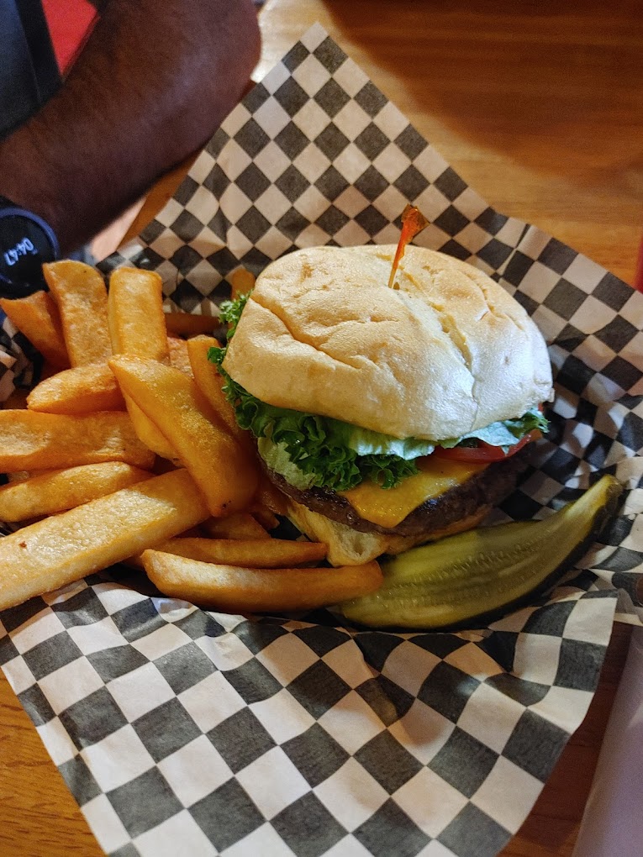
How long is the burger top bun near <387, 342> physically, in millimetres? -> 110 millimetres.
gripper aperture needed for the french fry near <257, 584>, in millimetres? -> 15 millimetres.
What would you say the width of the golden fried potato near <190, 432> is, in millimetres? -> 19 millimetres.
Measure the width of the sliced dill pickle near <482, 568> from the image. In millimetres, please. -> 32 millimetres.
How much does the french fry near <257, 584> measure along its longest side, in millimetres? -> 79 millimetres.
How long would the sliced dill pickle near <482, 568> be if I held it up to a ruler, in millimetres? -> 104 millimetres.
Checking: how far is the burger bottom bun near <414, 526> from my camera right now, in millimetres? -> 317 millimetres.
